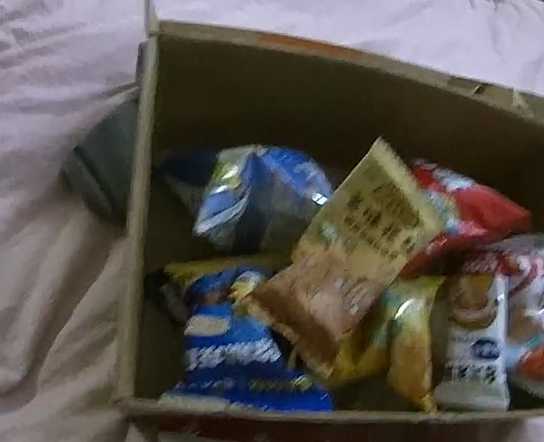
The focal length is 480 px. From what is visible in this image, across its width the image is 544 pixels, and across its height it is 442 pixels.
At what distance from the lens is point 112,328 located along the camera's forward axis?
0.847 ft

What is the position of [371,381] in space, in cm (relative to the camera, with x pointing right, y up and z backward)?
(5.4, -8.2, -24.1)

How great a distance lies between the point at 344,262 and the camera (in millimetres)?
231

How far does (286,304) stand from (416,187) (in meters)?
0.091

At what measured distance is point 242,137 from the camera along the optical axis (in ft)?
1.016

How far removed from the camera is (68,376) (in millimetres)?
231

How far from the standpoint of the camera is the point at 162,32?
0.757 ft

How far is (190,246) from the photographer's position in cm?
29.3

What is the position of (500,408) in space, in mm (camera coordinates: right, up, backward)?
(127, -92, -226)

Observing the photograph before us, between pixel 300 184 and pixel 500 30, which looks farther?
pixel 500 30

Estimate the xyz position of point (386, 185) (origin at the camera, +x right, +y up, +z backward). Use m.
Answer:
(0.056, 0.019, -0.233)

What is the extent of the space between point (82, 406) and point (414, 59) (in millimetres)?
647

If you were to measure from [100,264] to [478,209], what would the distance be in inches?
9.00

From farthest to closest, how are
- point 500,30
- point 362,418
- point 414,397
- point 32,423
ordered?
point 500,30 > point 414,397 > point 32,423 > point 362,418

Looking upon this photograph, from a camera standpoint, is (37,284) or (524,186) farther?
(524,186)

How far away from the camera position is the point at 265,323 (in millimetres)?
214

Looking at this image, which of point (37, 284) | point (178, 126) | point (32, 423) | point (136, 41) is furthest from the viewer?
point (136, 41)

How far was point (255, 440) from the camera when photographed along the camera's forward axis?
7.56 inches

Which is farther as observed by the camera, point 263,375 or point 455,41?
point 455,41

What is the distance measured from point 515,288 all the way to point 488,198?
0.058 m

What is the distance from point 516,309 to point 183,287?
195mm

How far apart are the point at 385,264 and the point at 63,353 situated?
178 mm

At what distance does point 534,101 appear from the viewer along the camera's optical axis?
34.0 centimetres
